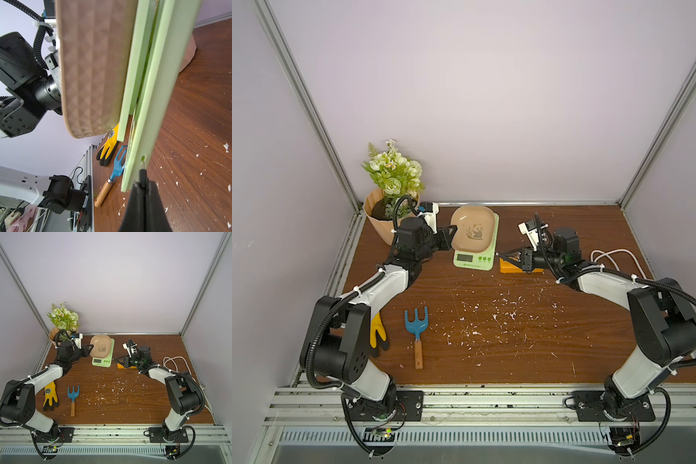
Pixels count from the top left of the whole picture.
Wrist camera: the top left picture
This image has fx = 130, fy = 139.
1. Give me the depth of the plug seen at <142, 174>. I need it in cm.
In camera coordinates, the plug seen at <142, 174> has a depth of 8.9 centimetres.
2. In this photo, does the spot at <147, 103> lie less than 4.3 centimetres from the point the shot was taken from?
no
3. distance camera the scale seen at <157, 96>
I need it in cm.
The z-distance from the camera to the scale seen at <157, 96> is 8.5 centimetres.
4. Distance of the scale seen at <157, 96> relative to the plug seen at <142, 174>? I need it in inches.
distance from the plug seen at <142, 174> to the scale seen at <157, 96> is roughly 2.0 inches
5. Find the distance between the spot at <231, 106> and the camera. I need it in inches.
The distance from the camera to the spot at <231, 106> is 8.4 inches.
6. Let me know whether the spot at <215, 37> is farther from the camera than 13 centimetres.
yes
